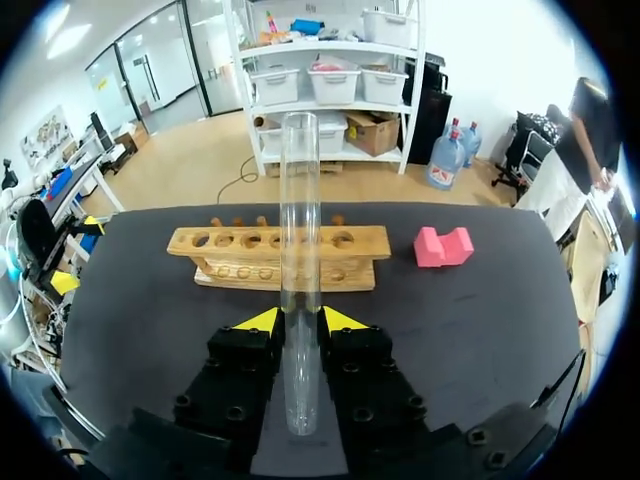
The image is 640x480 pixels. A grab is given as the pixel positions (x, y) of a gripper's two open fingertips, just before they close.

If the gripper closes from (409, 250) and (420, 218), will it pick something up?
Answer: No

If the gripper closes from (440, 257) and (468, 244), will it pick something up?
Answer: No

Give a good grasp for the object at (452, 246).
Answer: [[437, 271], [445, 233]]

